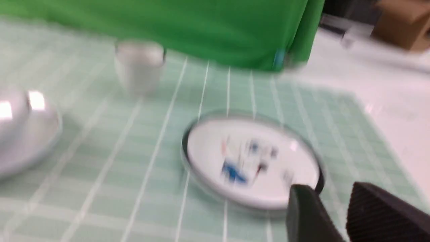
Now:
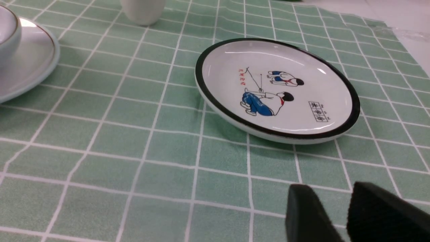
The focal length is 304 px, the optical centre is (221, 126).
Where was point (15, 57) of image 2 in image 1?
[22, 129]
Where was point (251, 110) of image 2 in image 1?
[229, 181]
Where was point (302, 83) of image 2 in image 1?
[275, 156]
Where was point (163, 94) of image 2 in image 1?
[151, 164]
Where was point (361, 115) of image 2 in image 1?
[327, 186]
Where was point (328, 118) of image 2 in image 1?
hidden
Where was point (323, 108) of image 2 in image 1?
[292, 180]
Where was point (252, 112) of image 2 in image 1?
[230, 183]
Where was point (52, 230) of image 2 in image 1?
out of view
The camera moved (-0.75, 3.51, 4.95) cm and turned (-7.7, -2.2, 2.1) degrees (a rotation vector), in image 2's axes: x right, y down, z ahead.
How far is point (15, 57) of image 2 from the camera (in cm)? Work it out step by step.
In image 1: (22, 129)
Lens distortion: small
With the camera's turn undone = (22, 129) rotated by (7.7, 2.2, -2.1) degrees = (37, 95)
Disparity in y = 95 − 57 = 38 px
Pixels from centre = 95 − 126 = -31 px
Depth = (focal length × move down − pixels from centre × move ahead) / disparity = (304 × 3.51 − (-31) × 4.95) / 38 = (1067.04 − (-153.45)) / 38 = 1220.49 / 38 = 32.1 cm
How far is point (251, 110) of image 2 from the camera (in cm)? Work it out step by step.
In image 1: (229, 181)
Lens distortion: small
With the camera's turn undone = (229, 181) rotated by (7.7, 2.2, -2.1) degrees = (242, 139)
Disparity in y = 139 − 110 = 29 px
Pixels from centre = 139 − 126 = 13 px
Depth = (focal length × move down − pixels from centre × move ahead) / disparity = (304 × 3.51 − 13 × 4.95) / 29 = (1067.04 − 64.35) / 29 = 1002.69 / 29 = 34.6 cm
